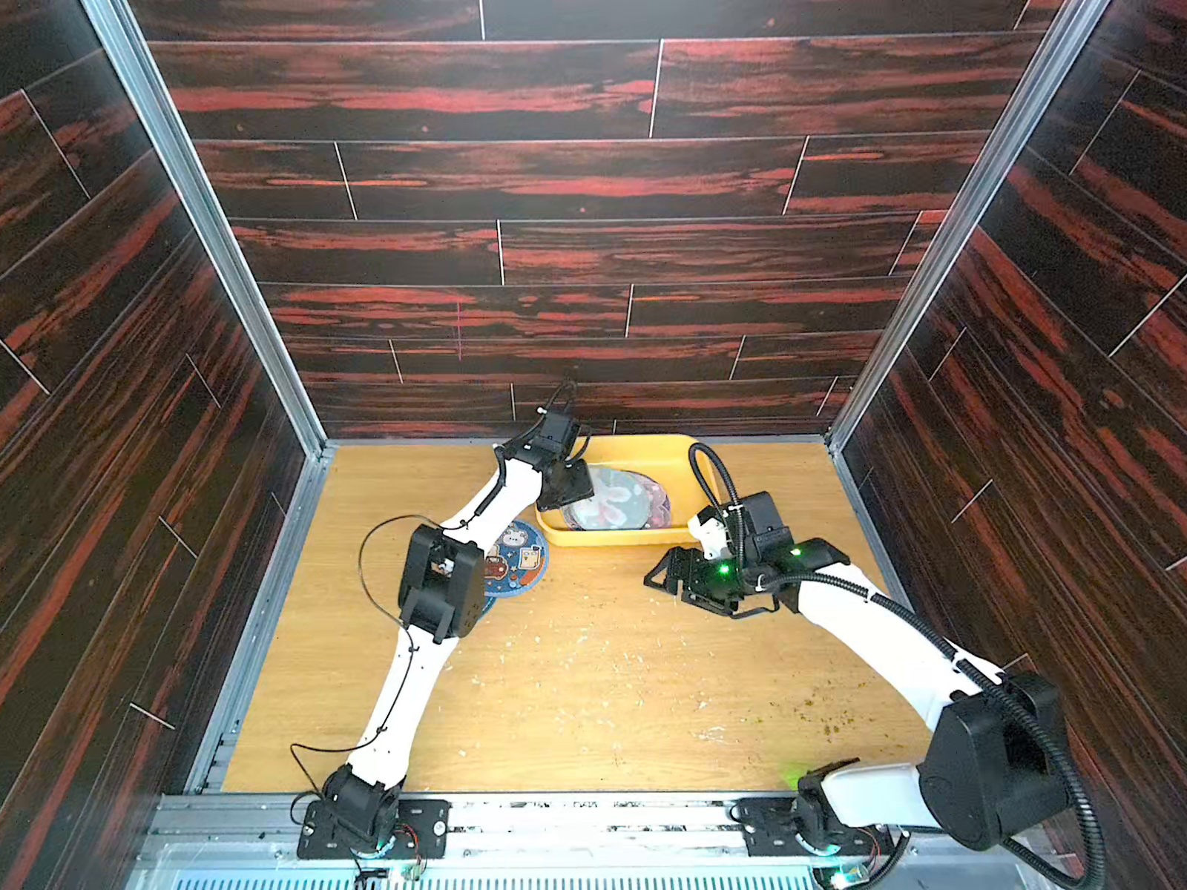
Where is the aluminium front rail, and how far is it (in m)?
(253, 842), 0.739 m
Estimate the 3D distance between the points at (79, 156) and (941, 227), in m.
1.213
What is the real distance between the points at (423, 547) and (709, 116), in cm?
70.0
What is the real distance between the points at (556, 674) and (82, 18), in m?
1.069
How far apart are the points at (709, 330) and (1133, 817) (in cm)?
87.0
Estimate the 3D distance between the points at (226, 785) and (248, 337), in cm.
75.0
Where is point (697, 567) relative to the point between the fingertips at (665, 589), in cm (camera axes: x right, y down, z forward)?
2.6, -4.7, -9.2
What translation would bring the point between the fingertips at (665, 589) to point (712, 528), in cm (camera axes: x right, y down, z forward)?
5.8, -9.8, -5.3
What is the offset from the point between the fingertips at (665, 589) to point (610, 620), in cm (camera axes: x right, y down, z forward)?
-7.2, 7.3, 10.6
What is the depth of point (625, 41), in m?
0.690
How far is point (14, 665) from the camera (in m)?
0.561
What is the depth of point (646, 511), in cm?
106.5
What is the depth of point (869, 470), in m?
1.133
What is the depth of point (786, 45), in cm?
69.6
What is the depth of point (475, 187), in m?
0.818
